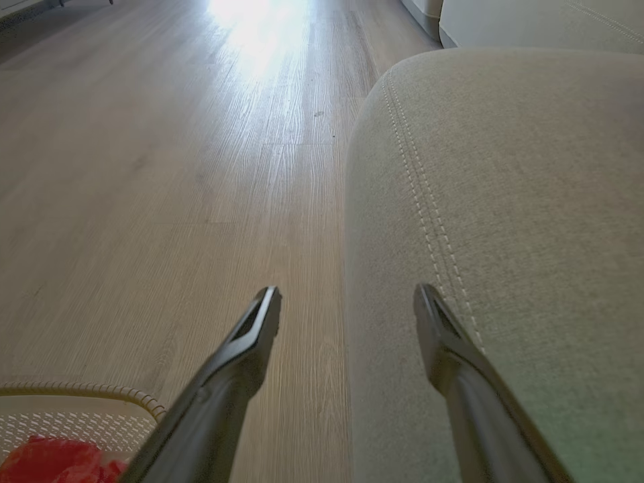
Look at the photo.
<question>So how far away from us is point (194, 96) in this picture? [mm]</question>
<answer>1081 mm.</answer>
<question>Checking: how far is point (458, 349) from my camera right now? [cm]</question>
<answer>7.9 cm.</answer>
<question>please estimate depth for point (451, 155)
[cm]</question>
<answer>19.6 cm.</answer>
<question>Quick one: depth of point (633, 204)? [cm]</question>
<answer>13.7 cm.</answer>
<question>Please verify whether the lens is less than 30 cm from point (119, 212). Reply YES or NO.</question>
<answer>NO.</answer>
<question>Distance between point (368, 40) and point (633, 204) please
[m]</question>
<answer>1.582 m.</answer>
